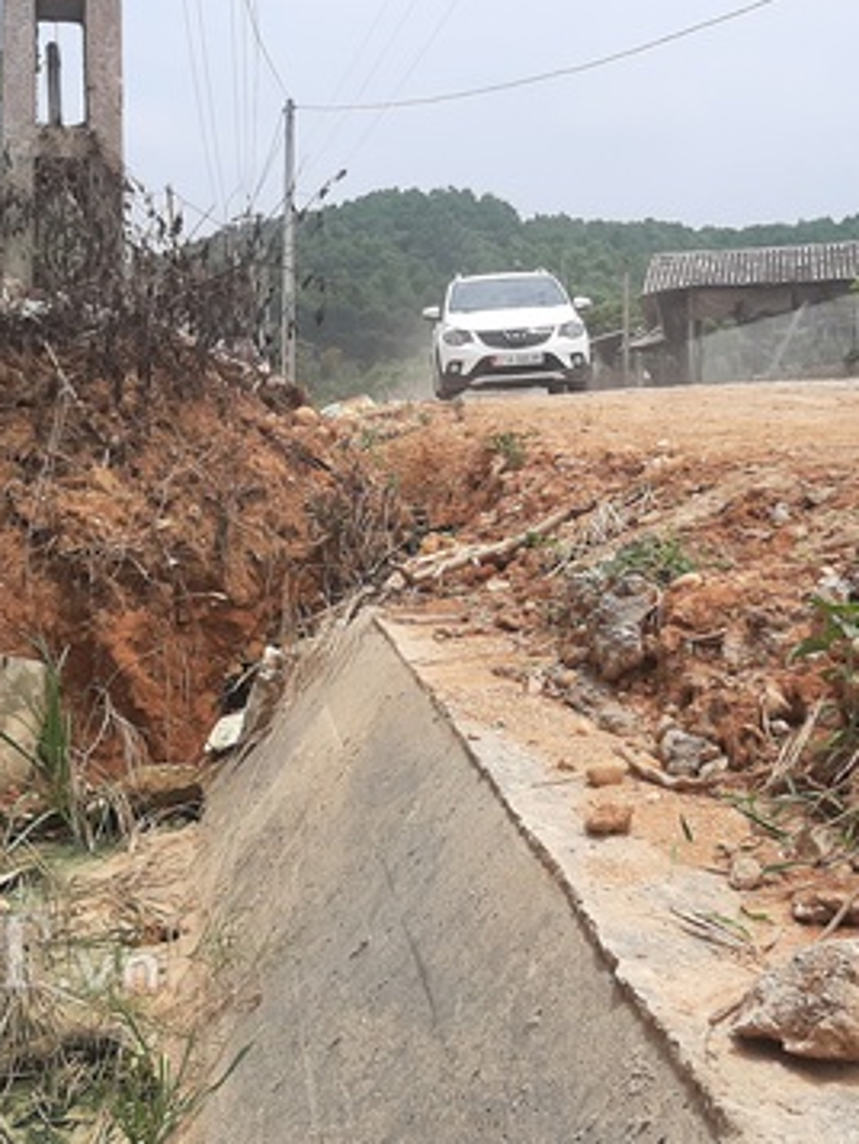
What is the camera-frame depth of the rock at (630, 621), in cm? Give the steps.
Edge pixels: (634, 573), (609, 681)
Actual size across the line of sight: about 31.3 cm
Size in pixels = sqrt((634 - 609)^2 + (681 - 573)^2) = 111 px
Focal length: about 1520 px
Distance from the camera = focal length * actual size / size in pixels = 1520 * 31.3 / 111 = 428.6 cm
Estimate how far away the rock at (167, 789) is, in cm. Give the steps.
Edge pixels: (118, 789), (205, 782)
Actual size across the line of sight: about 35.7 cm
Size in pixels = sqrt((205 - 118)^2 + (789 - 782)^2) = 87 px
Distance from the camera = focal length * actual size / size in pixels = 1520 * 35.7 / 87 = 623.7 cm
